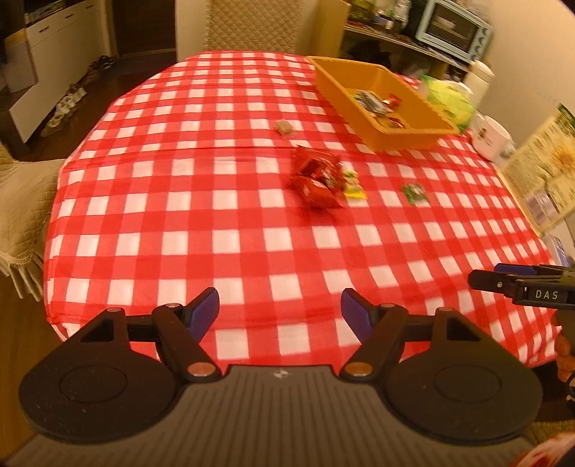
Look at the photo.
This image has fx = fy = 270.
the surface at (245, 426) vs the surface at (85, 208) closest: surface at (245, 426)
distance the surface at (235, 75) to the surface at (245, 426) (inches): 23.7
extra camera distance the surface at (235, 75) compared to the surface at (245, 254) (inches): 9.2
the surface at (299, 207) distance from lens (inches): 12.6
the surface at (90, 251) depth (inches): 9.7
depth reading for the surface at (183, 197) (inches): 12.0
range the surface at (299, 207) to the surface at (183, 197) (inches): 5.5
